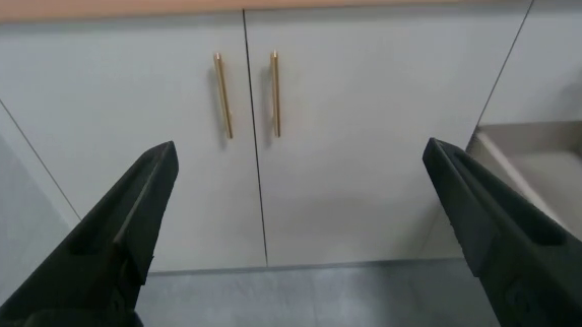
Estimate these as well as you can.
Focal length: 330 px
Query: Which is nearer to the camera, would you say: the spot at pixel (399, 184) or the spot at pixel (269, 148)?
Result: spot at pixel (269, 148)
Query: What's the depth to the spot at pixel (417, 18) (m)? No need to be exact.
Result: 0.46
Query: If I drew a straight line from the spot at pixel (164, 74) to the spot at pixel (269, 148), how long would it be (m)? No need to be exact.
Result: 0.22
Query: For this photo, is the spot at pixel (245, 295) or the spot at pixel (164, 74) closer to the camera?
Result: spot at pixel (164, 74)
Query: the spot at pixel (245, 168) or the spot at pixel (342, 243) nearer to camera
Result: spot at pixel (245, 168)
